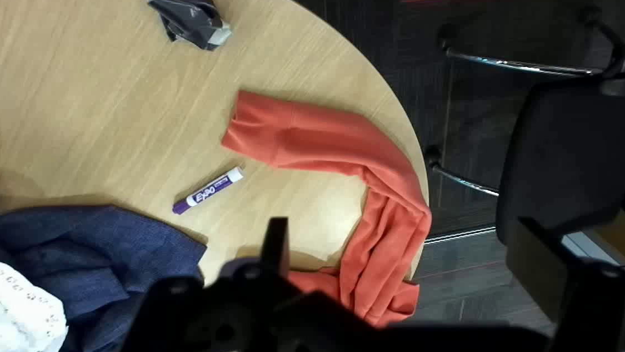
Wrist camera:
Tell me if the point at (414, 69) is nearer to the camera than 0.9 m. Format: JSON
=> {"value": false}
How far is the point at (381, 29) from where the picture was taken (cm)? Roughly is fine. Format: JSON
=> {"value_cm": 139}
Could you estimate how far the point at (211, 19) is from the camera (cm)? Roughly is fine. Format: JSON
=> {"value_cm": 46}
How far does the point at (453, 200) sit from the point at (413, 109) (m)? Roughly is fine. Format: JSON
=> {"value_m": 0.51}
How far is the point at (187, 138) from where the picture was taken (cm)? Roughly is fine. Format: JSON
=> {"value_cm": 57}
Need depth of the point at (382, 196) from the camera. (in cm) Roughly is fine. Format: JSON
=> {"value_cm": 68}
